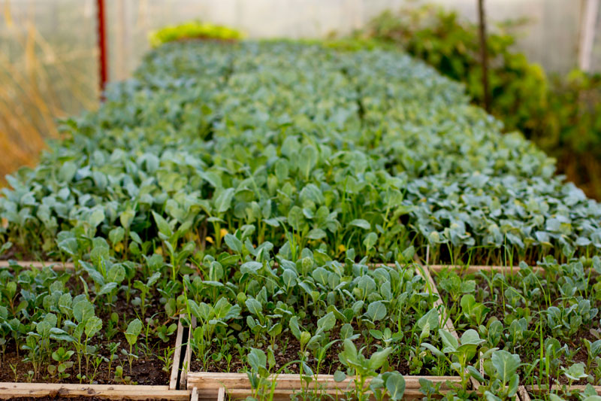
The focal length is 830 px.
**Question:** Report the depth value at the wooden plank at pixel (291, 381).
**Answer:** 1.2 m

